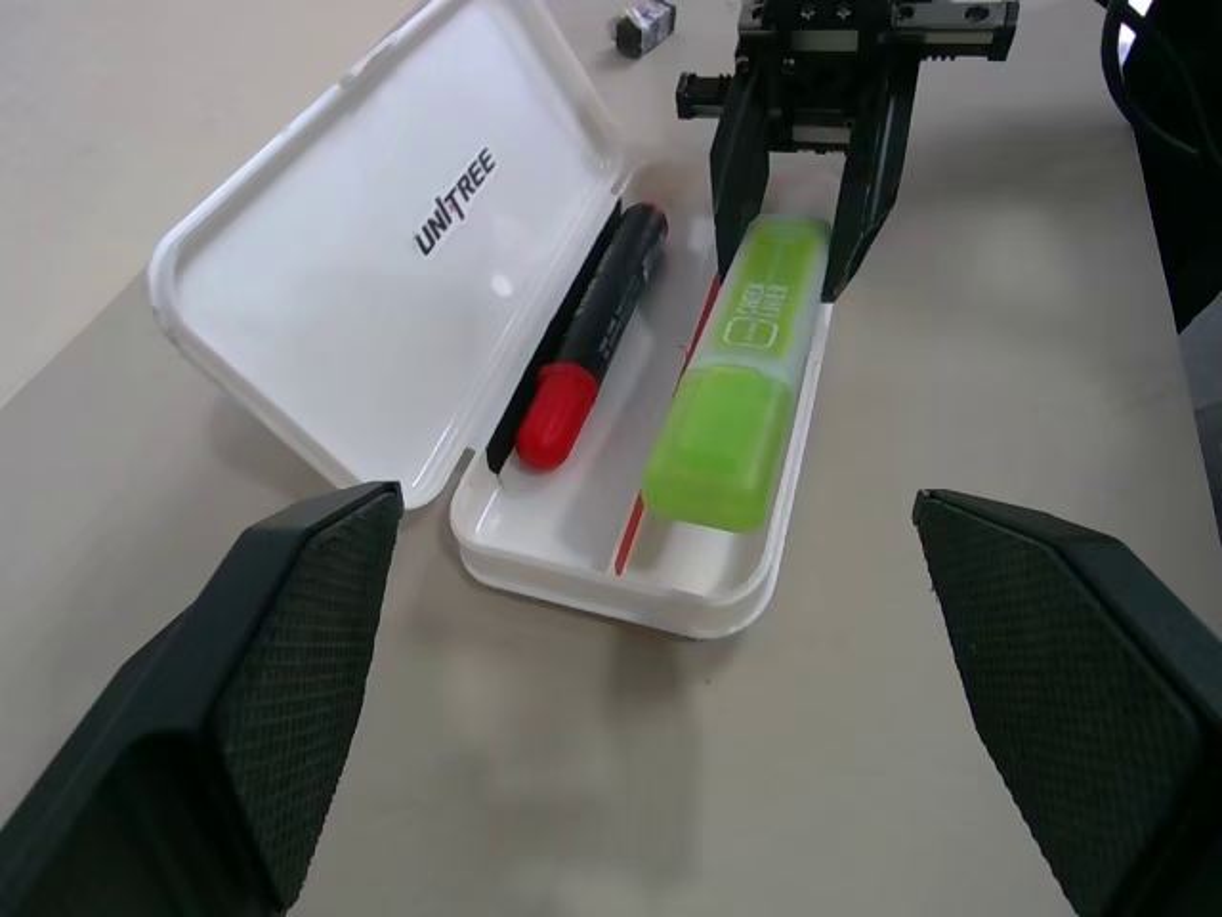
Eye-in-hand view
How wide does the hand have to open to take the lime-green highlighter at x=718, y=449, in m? 0.028
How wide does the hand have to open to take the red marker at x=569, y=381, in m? 0.016
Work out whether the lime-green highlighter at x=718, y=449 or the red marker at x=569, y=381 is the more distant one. red marker
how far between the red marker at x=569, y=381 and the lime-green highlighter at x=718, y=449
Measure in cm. 7.2
